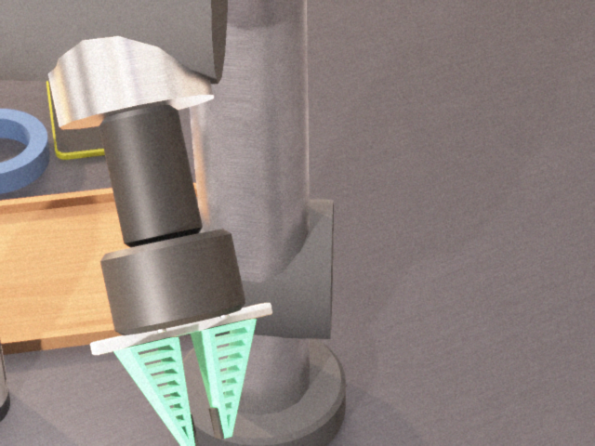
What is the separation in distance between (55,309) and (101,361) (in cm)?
7.8

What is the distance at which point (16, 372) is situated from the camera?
1381mm

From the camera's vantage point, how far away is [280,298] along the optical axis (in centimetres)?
120.1

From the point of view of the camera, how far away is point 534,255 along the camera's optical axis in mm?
1495

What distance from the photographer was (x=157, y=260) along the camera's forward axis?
2.653ft

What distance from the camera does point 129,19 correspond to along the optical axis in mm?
798

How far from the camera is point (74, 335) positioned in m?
1.398

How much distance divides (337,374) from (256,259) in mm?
189

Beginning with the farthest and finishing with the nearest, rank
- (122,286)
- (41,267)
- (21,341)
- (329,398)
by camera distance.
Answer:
(41,267)
(21,341)
(329,398)
(122,286)

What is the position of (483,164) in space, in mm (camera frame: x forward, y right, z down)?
(1601, 182, -57)

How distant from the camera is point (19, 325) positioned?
142.1 centimetres

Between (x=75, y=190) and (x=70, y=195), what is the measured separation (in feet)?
0.096

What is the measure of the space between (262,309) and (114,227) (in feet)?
2.261

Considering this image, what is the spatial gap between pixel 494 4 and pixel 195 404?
721 mm

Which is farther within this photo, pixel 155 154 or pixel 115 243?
pixel 115 243

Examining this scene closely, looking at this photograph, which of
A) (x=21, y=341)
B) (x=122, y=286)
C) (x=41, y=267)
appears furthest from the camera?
(x=41, y=267)

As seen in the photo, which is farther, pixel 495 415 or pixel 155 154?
pixel 495 415

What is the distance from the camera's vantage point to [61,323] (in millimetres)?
1423

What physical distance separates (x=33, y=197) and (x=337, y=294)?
30.9 centimetres

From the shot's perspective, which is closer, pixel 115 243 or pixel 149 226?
pixel 149 226

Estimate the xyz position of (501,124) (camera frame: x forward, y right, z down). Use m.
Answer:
(1.654, 0.205, -0.100)

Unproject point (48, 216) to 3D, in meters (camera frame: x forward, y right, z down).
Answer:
(1.539, -0.233, -0.007)

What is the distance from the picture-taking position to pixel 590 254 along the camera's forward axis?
4.907 feet
